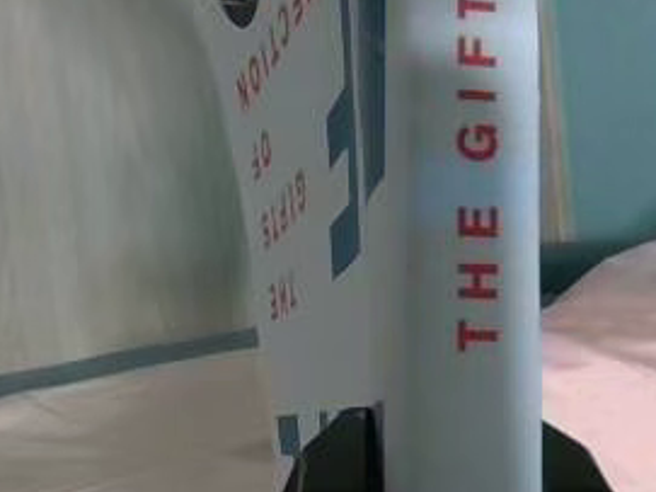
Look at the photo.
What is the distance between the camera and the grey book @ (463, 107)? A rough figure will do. It's about 8 centimetres away.
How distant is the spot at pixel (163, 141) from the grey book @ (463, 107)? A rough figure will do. The distance is about 79 centimetres.
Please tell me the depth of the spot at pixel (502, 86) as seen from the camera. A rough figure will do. I'd say 8 centimetres.
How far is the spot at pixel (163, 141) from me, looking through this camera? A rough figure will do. About 85 centimetres from the camera.
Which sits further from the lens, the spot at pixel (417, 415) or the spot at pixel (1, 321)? That's the spot at pixel (1, 321).
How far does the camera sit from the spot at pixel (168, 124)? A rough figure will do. I'd estimate 85 centimetres.
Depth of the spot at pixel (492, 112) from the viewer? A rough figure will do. I'd say 8 centimetres.
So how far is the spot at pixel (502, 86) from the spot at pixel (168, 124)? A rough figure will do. Looks like 79 centimetres.
